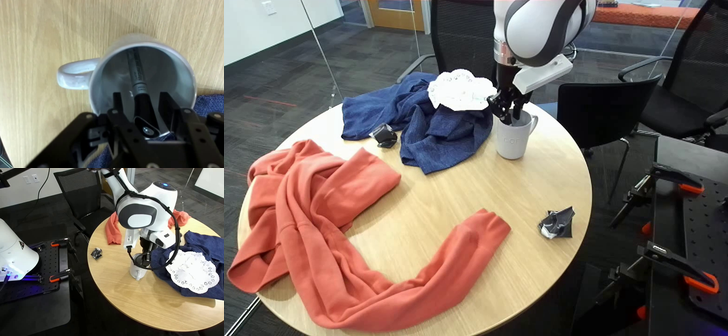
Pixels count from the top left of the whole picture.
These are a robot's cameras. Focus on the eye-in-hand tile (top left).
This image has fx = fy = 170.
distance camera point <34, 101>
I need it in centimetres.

29.5 centimetres

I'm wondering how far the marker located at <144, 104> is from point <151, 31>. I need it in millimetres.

131 millimetres

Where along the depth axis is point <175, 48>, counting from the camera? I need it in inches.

9.8 inches

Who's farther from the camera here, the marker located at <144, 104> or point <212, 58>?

Point <212, 58>

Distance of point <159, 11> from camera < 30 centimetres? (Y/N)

Y

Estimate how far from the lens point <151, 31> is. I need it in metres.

0.243 metres

